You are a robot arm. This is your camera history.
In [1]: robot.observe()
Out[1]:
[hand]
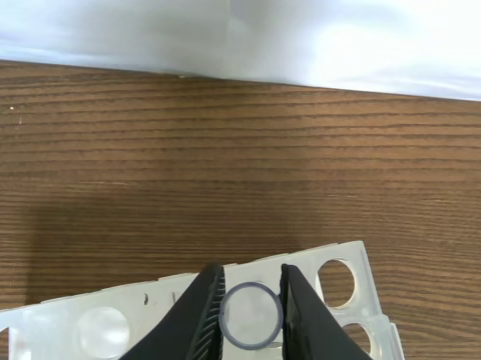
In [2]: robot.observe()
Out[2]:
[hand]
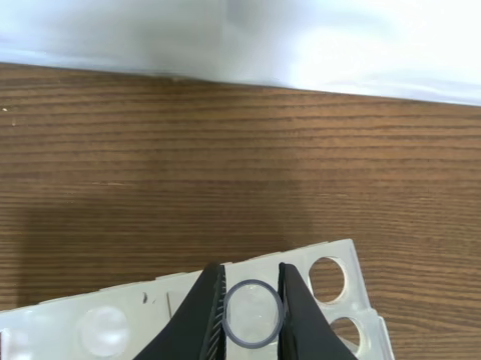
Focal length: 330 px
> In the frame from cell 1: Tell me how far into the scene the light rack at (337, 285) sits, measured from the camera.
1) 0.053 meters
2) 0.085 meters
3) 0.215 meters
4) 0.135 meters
3) 0.215 meters
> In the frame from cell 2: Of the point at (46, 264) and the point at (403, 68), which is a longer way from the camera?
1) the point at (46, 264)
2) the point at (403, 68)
2) the point at (403, 68)
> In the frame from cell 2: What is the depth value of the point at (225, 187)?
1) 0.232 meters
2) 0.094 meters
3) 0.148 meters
1) 0.232 meters
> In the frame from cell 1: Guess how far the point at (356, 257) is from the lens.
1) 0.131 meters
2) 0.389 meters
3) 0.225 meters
1) 0.131 meters
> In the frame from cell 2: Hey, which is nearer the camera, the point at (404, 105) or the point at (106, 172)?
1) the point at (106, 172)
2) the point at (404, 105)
1) the point at (106, 172)
